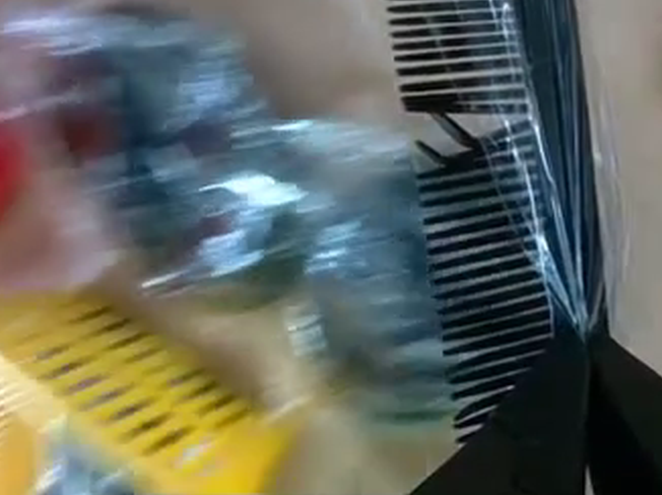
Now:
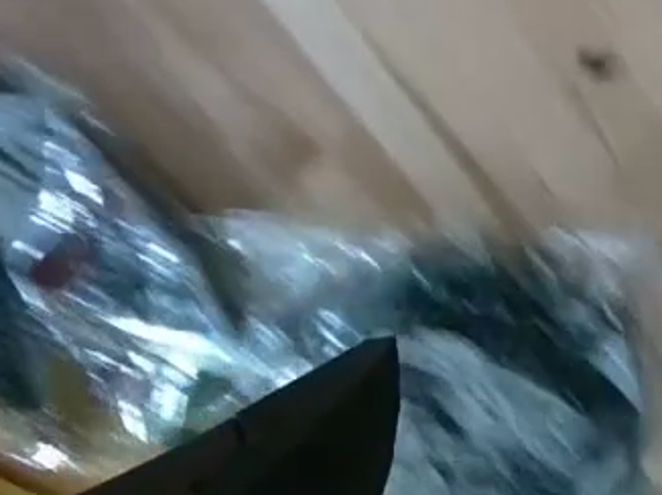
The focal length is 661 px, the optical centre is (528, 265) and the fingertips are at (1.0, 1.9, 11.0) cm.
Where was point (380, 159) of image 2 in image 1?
[399, 84]
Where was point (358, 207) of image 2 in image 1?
[379, 119]
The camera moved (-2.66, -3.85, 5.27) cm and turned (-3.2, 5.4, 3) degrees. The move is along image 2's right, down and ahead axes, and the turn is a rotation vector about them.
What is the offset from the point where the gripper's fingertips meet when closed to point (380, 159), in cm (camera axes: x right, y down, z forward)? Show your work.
Match in image 1: (399, 84)
Lens distortion: small
Without the rotation = (399, 84) rotated by (3.2, -5.4, -3) degrees = (319, 48)
Disparity in y = 48 − 159 = -111 px
Pixels from centre = 48 − 265 = -217 px
Depth = (focal length × move down − pixels from centre × move ahead) / disparity = (661 × (-3.85) − (-217) × 5.27) / (-111) = (-2544.85 − (-1143.59)) / (-111) = -1401.26 / (-111) = 12.6 cm
Right of the camera = (x − centre x) × depth / focal length = (380 − 528) × 12.6 / 661 = -2.8 cm
Down from the camera = (y − centre y) × depth / focal length = (159 − 265) × 12.6 / 661 = -2.0 cm
From the fingertips = (right, down, depth) − fingertips = (-2.8, -2.0, 12.6) − (1.0, 1.9, 11.0) = (-3.8, -3.9, 1.6) cm
If I closed now, would that point be between the fingertips? no
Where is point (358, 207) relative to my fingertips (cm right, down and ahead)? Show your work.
Match in image 1: (379, 119)
Lens distortion: small
Without the rotation = (379, 119) rotated by (3.2, -5.4, -3) degrees = (300, 85)
Disparity in y = 85 − 207 = -122 px
Pixels from centre = 85 − 265 = -180 px
Depth = (focal length × move down − pixels from centre × move ahead) / disparity = (661 × (-3.85) − (-180) × 5.27) / (-122) = (-2544.85 − (-948.6)) / (-122) = -1596.25 / (-122) = 13.1 cm
Right of the camera = (x − centre x) × depth / focal length = (358 − 528) × 13.1 / 661 = -3.4 cm
Down from the camera = (y − centre y) × depth / focal length = (207 − 265) × 13.1 / 661 = -1.1 cm
From the fingertips = (right, down, depth) − fingertips = (-3.4, -1.1, 13.1) − (1.0, 1.9, 11.0) = (-4.4, -3.0, 2.1) cm
If I closed now, would that point be between the fingertips? no
